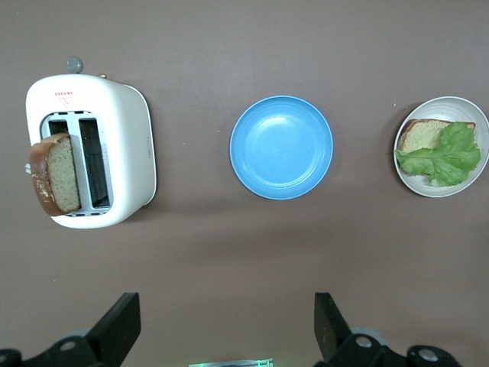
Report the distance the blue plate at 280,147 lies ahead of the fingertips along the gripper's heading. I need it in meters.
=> 0.430
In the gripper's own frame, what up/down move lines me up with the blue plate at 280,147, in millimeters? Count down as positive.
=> -103
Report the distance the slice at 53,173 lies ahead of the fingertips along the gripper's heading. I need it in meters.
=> 0.215
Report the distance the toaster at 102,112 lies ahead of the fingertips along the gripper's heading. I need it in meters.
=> 0.259
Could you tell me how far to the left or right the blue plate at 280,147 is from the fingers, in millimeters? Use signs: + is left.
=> -76
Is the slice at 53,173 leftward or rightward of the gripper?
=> left
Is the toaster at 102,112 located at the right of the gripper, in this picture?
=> no
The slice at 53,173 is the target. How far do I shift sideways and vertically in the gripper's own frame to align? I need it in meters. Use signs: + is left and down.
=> (0.236, -0.060)
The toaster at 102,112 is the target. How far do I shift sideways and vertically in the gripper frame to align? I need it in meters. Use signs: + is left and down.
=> (0.191, -0.143)
